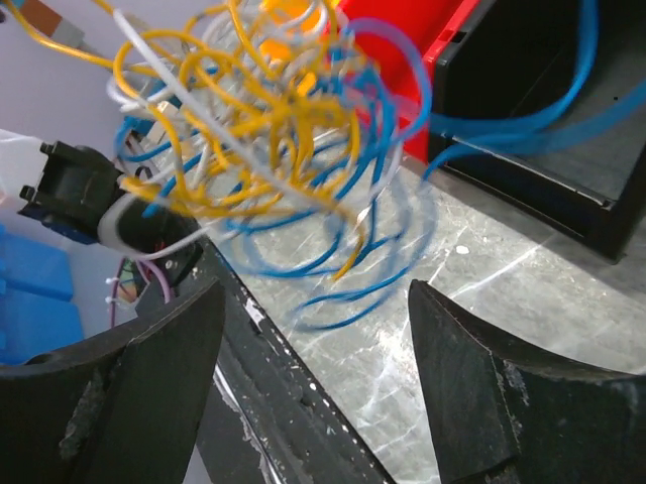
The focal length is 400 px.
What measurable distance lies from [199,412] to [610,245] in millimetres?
180

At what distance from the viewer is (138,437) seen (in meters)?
0.084

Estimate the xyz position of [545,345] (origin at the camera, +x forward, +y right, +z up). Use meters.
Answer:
(0.206, 0.113, -0.055)

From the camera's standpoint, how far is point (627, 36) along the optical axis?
234mm

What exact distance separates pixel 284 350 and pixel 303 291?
0.048 m

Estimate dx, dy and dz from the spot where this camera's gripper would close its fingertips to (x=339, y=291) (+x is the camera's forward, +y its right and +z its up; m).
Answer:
(0.150, 0.012, -0.020)

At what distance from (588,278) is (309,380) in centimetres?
19.0

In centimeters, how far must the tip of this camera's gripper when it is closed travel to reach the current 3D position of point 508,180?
12.7

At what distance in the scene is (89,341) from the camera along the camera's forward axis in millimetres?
88

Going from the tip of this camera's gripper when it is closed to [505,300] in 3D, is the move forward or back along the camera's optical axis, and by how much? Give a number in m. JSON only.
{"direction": "forward", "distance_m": 0.077}

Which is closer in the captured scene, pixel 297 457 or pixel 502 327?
pixel 502 327

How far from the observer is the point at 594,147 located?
0.734ft

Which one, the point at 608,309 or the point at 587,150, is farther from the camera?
the point at 587,150

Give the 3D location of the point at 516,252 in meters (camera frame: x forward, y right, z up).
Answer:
(0.232, 0.109, -0.007)

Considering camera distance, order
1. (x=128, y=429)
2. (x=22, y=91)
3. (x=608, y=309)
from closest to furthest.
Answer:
(x=128, y=429), (x=608, y=309), (x=22, y=91)

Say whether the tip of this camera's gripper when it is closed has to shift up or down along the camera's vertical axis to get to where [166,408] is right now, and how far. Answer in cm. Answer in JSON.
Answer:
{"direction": "down", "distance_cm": 2.3}

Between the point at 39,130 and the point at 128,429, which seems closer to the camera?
the point at 128,429

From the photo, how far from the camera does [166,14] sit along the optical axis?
62.8 centimetres

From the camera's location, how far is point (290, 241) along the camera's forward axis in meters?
0.352

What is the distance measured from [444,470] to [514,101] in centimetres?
23.2

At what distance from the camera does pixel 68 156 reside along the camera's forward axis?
1.250 ft

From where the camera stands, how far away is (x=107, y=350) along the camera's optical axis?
0.264 feet

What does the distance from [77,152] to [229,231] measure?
166 mm

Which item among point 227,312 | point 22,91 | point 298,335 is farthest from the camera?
point 22,91

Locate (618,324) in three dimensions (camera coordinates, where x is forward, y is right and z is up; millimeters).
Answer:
(191, 140, -41)

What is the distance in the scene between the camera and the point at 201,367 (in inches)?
4.82

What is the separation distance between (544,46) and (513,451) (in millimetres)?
260
